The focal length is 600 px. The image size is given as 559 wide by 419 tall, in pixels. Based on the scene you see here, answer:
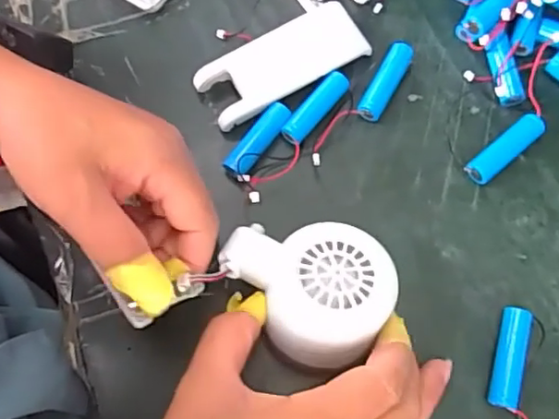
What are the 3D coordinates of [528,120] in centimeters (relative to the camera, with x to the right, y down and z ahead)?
(14.4, -5.2, 34.6)

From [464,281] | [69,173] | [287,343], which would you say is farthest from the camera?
[464,281]

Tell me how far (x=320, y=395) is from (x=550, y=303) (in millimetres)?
151

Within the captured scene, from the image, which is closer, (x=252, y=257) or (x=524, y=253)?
(x=252, y=257)

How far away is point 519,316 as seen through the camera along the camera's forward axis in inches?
12.17

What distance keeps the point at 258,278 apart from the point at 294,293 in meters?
0.029

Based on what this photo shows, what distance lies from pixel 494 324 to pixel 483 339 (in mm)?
10

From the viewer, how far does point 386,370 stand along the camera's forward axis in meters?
0.259

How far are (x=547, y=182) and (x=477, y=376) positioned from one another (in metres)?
0.120

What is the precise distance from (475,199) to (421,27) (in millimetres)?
118

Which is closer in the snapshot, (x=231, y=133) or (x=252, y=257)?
(x=252, y=257)

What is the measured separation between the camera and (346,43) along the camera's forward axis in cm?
35.8

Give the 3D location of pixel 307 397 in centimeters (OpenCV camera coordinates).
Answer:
(1.2, 7.9, 25.1)

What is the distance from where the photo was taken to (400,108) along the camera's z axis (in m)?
0.362

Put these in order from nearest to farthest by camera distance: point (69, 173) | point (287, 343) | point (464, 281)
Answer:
point (69, 173)
point (287, 343)
point (464, 281)

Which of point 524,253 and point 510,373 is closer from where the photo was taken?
point 510,373

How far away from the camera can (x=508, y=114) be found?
360 millimetres

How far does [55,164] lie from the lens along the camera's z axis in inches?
9.81

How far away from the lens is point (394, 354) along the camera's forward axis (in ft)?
0.869

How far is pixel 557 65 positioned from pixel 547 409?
0.198m

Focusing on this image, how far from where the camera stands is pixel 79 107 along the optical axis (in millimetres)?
263

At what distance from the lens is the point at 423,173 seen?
0.348 m

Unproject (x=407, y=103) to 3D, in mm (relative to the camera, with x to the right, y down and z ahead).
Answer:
(78, -64, 363)
